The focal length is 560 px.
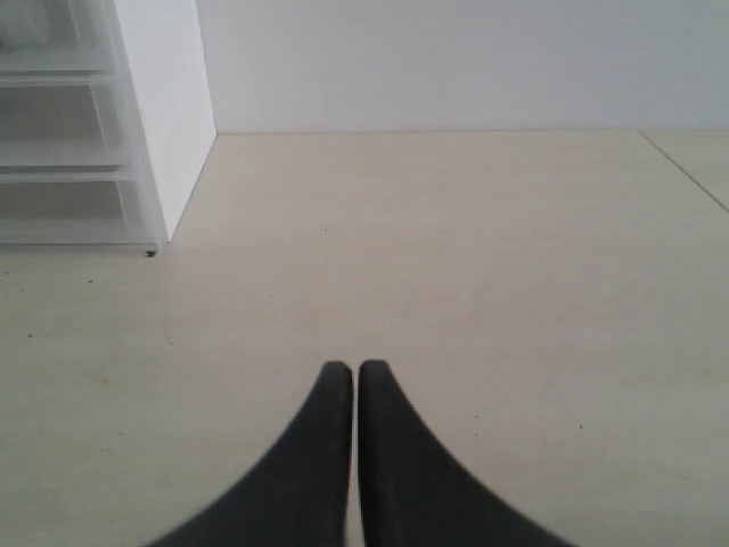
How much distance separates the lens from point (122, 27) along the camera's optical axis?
15.01 inches

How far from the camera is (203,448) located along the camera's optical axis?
313mm

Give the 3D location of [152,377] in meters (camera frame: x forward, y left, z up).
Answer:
(0.355, 0.133, -0.080)

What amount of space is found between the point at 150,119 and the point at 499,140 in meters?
0.40

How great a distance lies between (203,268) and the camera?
0.45 metres

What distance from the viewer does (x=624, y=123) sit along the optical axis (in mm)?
678

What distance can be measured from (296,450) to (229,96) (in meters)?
0.62

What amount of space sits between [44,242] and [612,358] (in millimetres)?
450

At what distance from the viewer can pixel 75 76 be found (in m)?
0.39

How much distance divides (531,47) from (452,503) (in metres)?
0.63

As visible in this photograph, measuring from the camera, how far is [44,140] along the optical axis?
1.416 feet

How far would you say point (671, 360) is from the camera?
14.60 inches

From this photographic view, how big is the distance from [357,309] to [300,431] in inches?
12.78

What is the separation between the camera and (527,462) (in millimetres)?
307

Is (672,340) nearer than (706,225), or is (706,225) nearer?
(672,340)

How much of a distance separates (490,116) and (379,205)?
0.721ft

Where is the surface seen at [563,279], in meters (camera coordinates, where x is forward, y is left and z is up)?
(0.441, -0.157, -0.023)

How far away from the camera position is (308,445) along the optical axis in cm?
8.2

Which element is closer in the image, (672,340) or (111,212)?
(672,340)

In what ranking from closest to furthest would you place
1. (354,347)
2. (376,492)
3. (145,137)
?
(376,492), (354,347), (145,137)

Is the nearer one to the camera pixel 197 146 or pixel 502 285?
pixel 502 285

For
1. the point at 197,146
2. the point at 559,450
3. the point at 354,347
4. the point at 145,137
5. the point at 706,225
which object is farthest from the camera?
the point at 197,146

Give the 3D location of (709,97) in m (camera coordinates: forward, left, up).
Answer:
(0.660, -0.403, 0.177)
